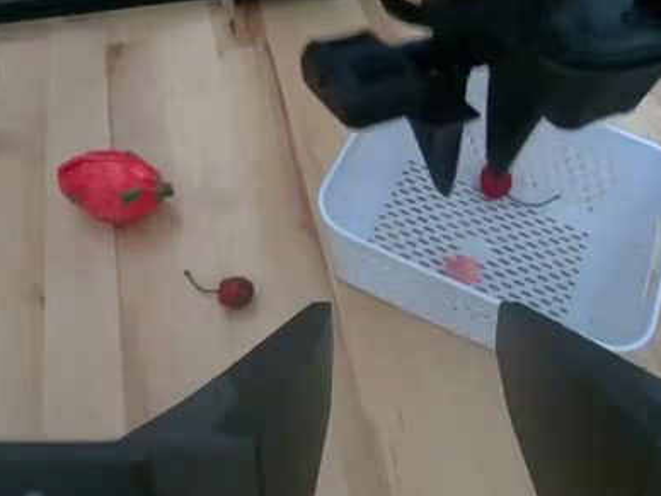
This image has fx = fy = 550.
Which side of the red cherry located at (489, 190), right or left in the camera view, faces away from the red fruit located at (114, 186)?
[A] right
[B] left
A
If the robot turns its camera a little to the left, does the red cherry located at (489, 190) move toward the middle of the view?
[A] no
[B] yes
A
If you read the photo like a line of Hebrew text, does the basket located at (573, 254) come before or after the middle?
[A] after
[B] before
B
